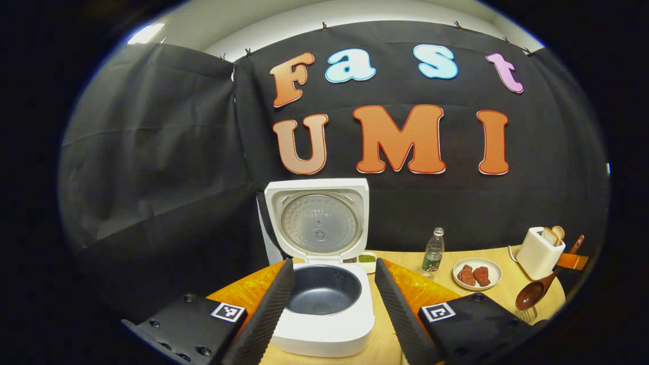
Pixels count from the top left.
Q: What's the 3D distance the surface at column 393, row 290 to the rice cooker located at column 322, row 302 in m?
A: Roughly 0.426m.
Q: Camera distance of the rice cooker located at column 322, row 302 in m?
A: Roughly 0.399m.
Q: the depth at the surface at column 393, row 290 in m?
A: Roughly 0.090m.
Q: Which is at a greater distance from the camera, the surface at column 392, row 164 or the surface at column 249, row 263?
A: The surface at column 249, row 263.
Q: how far apart the surface at column 245, row 290 and the surface at column 374, row 148
(Unit: m)
A: Roughly 0.688m.
Q: Depth to the surface at column 245, row 290, please. (Unit: m)
A: Roughly 0.089m.
Q: From where the camera stands, is the surface at column 253, row 246 or the surface at column 374, row 148 closer?
A: The surface at column 374, row 148.
